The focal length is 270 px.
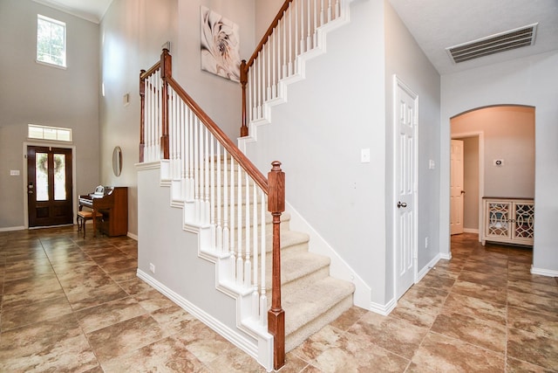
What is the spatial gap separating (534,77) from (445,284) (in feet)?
9.55

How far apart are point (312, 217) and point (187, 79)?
2896 millimetres

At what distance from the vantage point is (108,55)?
693 centimetres

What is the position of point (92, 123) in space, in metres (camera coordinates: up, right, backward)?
(1.81, -5.36, -7.64)

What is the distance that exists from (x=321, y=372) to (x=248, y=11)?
561 cm

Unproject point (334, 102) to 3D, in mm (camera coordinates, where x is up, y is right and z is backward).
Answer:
(846, 560, -2684)

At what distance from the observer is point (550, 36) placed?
2.96m

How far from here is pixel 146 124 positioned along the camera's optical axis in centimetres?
324

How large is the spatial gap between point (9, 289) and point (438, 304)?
14.9ft

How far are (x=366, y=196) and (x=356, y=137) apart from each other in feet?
1.85

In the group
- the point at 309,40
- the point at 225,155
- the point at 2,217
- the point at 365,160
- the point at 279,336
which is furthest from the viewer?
the point at 2,217

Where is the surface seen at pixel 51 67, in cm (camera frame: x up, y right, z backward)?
(313, -599, -700)

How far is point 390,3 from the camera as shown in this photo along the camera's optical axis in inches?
95.8

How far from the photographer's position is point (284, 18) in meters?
3.30

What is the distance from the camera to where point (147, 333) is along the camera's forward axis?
2092 mm

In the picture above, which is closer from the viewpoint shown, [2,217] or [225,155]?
[225,155]

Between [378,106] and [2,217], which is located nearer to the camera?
[378,106]

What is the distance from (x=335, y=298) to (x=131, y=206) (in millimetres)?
5018

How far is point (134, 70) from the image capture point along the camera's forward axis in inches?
218

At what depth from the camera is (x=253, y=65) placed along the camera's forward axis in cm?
377

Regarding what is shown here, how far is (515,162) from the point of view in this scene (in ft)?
16.7

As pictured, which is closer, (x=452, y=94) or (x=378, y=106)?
(x=378, y=106)

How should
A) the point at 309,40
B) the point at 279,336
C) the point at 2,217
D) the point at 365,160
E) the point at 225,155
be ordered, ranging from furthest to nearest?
the point at 2,217 → the point at 309,40 → the point at 365,160 → the point at 225,155 → the point at 279,336
